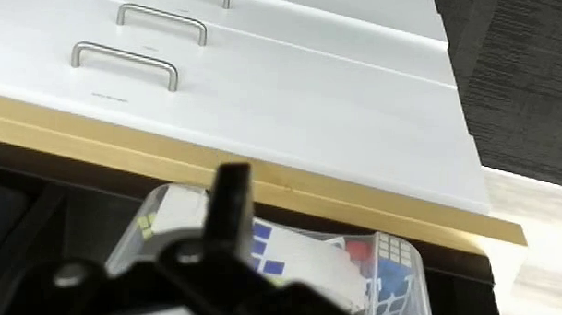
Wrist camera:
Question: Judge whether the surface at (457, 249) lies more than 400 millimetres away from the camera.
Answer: Yes.

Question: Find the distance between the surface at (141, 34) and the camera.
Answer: 828 millimetres.

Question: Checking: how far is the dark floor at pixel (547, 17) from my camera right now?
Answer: 1437 millimetres.

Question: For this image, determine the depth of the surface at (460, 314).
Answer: 550 millimetres.

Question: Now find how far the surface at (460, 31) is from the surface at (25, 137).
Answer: 1098 millimetres.

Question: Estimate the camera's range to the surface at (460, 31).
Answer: 1475 millimetres.

